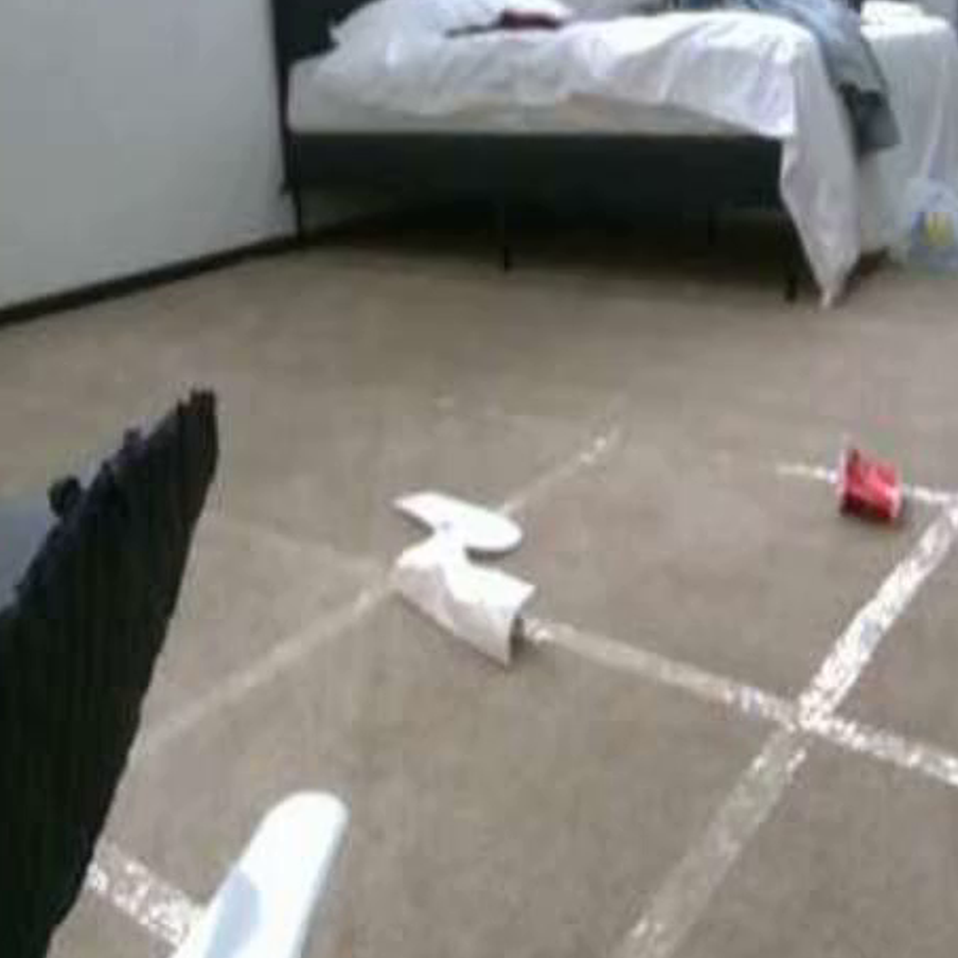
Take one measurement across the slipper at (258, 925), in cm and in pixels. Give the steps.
Real size ≈ 8.9 cm
Edge pixels: (214, 896), (301, 954)
Size in the image = sqrt((301 - 214)^2 + (954 - 896)^2) = 105 px
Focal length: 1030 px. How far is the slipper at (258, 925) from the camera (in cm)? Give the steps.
Distance = focal length * real size / size in the image = 1030 * 8.9 / 105 = 87.3 cm
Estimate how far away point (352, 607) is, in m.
1.398
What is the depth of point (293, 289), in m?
3.178
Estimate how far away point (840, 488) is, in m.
1.648
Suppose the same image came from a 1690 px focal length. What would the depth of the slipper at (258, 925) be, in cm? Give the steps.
Distance = focal length * real size / size in the image = 1690 * 8.9 / 105 = 143.2 cm
